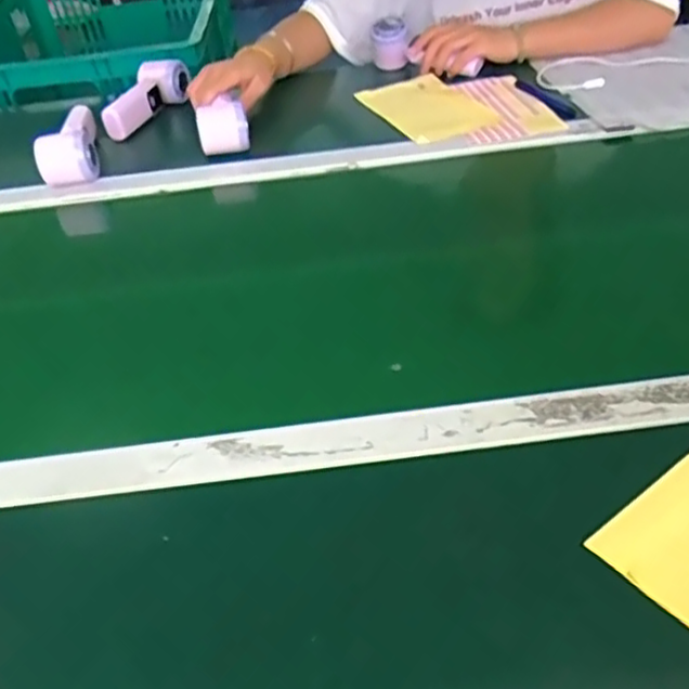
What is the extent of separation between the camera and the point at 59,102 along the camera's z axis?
43.44 inches

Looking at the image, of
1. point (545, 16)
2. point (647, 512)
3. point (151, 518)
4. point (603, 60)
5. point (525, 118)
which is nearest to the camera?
point (647, 512)

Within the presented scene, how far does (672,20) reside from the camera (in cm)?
103.6

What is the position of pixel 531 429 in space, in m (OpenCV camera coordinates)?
(0.123, 0.056, 0.468)

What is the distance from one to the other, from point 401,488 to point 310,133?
0.775m

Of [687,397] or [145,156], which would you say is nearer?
[687,397]

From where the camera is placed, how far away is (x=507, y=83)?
0.973 metres

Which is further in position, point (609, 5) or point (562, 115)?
point (609, 5)

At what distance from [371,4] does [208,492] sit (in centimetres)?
91.3

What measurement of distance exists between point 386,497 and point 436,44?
2.473ft

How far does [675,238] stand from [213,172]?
51.1 cm

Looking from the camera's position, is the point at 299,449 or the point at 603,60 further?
the point at 603,60

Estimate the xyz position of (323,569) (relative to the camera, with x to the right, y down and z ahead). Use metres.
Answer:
(-0.014, 0.149, 0.472)

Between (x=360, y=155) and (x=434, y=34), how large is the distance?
304 mm

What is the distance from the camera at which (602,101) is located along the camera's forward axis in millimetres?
872

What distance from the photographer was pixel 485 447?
46.1 cm

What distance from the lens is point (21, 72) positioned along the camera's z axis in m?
1.084

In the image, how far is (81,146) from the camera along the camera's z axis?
814mm

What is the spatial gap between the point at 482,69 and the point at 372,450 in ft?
2.476

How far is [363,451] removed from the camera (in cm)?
46.9

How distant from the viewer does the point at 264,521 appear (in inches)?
18.62

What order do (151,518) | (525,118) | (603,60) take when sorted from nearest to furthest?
1. (151,518)
2. (525,118)
3. (603,60)

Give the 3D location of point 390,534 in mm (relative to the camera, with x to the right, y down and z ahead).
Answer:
(30, 124, 467)
